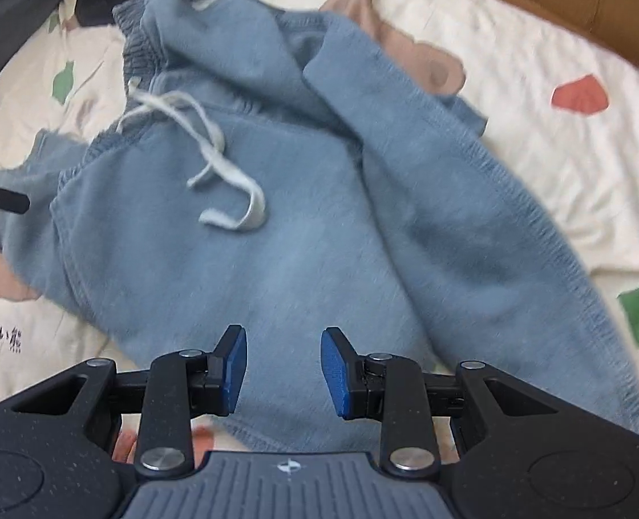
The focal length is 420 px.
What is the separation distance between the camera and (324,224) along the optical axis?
0.295 m

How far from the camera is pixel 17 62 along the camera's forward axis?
0.531 metres

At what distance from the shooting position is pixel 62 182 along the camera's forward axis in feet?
1.213

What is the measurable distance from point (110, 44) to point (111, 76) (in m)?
0.070

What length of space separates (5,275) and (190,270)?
293 mm

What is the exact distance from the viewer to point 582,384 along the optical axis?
0.804ft

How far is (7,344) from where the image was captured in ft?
1.244

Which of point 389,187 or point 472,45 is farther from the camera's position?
point 472,45

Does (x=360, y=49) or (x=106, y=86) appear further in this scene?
(x=106, y=86)

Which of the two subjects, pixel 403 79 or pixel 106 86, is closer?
pixel 403 79

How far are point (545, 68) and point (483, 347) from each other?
336 millimetres

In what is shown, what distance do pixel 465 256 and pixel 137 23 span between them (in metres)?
0.444

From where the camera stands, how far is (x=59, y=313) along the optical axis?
0.382 metres

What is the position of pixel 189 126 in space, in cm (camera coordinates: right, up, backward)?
(-12.2, 12.5, -36.9)

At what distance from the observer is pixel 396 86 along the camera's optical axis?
32.6cm

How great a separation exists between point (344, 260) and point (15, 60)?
693 millimetres

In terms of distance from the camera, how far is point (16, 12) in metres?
0.494

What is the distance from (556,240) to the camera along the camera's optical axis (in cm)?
25.6

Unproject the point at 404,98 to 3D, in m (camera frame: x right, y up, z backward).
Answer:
(0.071, 0.130, -0.321)

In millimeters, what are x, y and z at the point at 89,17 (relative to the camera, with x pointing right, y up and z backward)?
(-360, 380, -512)

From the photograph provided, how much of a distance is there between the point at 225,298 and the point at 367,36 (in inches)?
10.34
